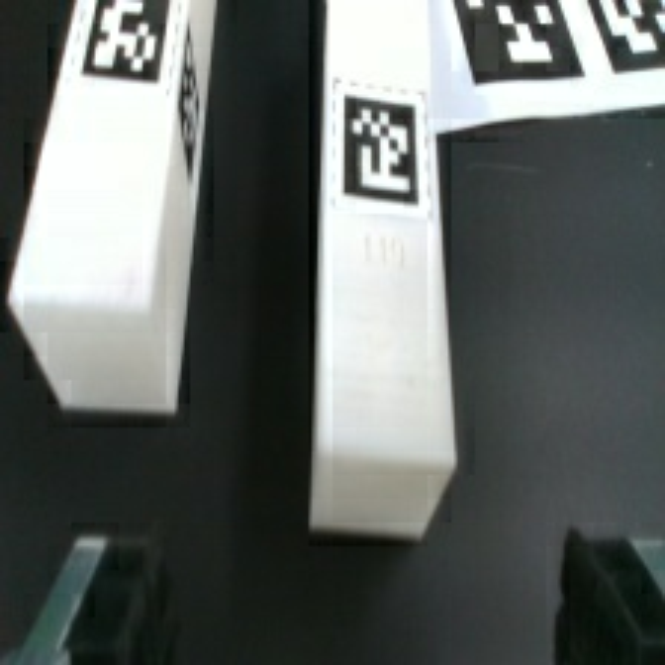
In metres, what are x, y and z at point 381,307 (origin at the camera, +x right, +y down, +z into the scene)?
(0.011, -0.003, 0.111)

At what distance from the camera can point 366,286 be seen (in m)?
0.113

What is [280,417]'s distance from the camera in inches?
5.23

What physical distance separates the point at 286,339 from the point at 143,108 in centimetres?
5.2

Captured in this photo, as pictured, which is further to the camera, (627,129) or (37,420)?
(627,129)

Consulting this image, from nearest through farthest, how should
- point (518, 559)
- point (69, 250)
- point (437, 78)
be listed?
point (69, 250), point (518, 559), point (437, 78)

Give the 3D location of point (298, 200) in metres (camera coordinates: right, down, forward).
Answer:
(-0.013, -0.024, 0.156)

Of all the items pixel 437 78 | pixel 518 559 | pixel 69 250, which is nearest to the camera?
pixel 69 250

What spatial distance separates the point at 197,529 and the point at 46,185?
0.195 feet

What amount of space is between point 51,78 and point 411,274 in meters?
0.133

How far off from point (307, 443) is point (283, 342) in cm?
2.0

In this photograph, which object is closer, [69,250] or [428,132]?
[69,250]

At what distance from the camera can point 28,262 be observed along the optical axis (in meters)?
0.105

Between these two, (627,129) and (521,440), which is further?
(627,129)

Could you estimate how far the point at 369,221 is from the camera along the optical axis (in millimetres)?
119

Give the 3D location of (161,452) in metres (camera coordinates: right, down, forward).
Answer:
(-0.047, 0.019, 0.127)

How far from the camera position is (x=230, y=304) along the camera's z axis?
14.2 centimetres

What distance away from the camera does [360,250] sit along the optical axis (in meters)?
0.116

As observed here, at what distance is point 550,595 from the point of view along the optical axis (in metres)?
0.125

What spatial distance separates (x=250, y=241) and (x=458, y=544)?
0.265 ft

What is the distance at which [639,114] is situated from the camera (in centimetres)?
18.1

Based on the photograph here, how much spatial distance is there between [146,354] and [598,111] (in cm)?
16.7

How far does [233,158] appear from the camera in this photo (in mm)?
159
